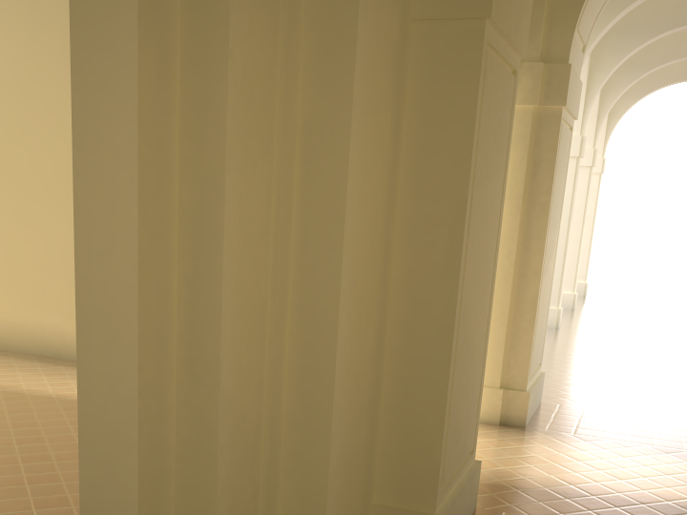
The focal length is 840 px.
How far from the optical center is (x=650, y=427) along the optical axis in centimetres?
1018

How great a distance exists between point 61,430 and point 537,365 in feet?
19.2

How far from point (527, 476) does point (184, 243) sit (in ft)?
16.6

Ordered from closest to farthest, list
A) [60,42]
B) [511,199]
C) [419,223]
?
[419,223] → [511,199] → [60,42]

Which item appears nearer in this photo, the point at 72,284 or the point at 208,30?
the point at 208,30

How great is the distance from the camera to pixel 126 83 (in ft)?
12.5

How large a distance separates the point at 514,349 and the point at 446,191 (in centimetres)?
480

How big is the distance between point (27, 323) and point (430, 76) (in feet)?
28.7

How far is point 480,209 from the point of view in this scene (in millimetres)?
5893

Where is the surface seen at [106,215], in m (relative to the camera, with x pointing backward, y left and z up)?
(-3.89, 1.08, 0.19)

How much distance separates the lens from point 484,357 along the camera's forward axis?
677 cm

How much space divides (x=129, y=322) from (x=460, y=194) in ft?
8.03

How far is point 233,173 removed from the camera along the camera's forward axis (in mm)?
4139

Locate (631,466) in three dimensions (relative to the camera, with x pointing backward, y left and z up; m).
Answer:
(-8.48, -2.96, -2.13)

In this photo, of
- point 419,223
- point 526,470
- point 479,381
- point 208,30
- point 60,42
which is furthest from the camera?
point 60,42

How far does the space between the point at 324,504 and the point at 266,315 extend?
46.9 inches

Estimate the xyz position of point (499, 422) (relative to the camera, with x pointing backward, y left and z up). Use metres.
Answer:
(-9.84, -1.86, -1.93)

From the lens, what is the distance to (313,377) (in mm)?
4789

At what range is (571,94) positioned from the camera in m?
9.90

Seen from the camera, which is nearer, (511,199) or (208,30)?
(208,30)

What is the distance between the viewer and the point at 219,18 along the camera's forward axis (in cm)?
404

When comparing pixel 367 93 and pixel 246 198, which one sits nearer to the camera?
pixel 246 198

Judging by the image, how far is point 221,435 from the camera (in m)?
4.18
